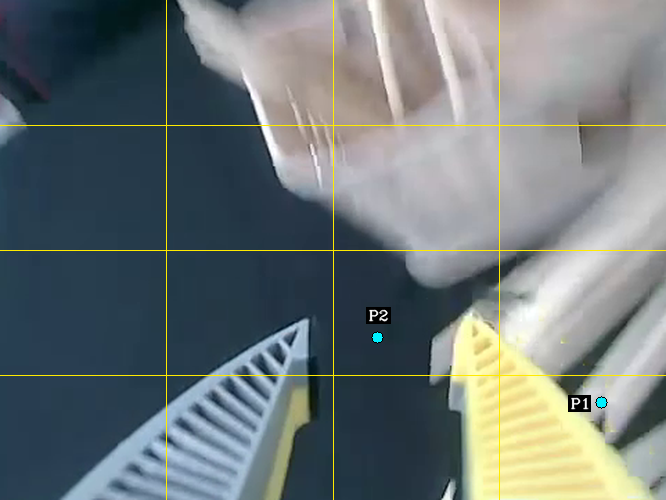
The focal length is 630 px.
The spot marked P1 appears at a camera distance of twenty-nine centimetres.
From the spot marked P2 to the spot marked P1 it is eleven centimetres.
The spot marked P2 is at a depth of thirty-four centimetres.
